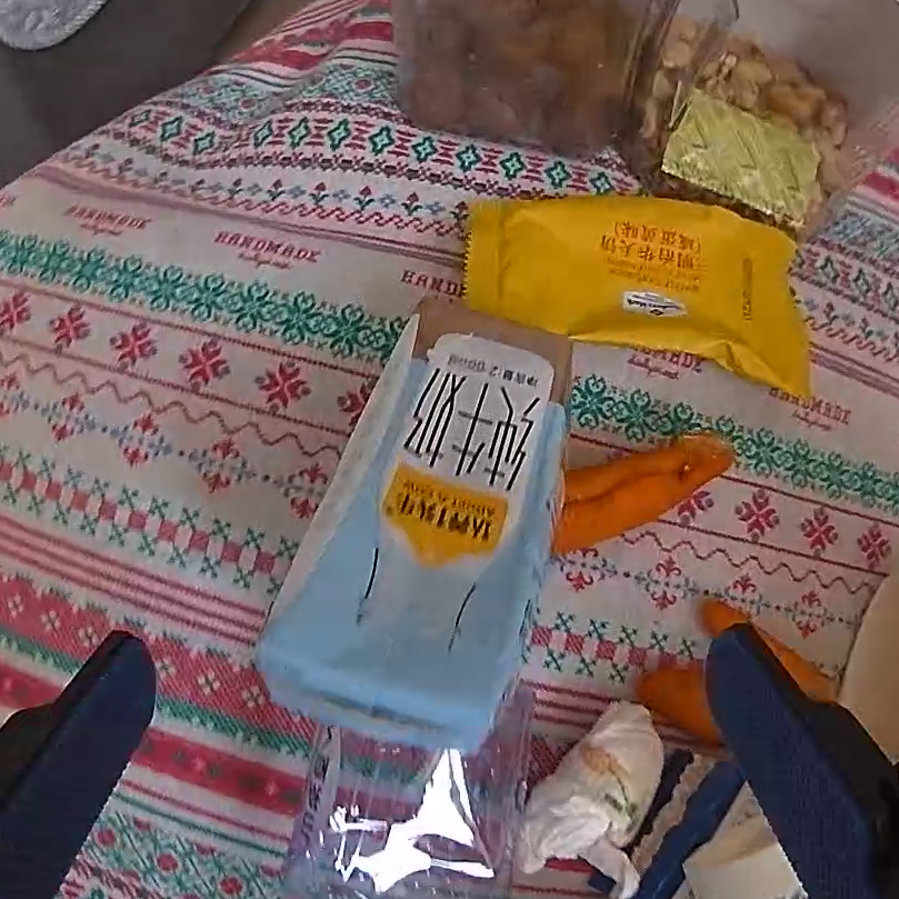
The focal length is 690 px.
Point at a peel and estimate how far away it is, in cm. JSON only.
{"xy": [639, 486], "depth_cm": 20.2}
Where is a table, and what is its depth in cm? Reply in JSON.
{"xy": [111, 336], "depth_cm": 22.4}
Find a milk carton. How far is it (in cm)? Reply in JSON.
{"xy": [422, 525], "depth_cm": 15.2}
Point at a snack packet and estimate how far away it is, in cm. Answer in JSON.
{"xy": [639, 291], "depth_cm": 23.0}
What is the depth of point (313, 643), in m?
0.13
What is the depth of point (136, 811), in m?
0.18
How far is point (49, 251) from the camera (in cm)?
23.1
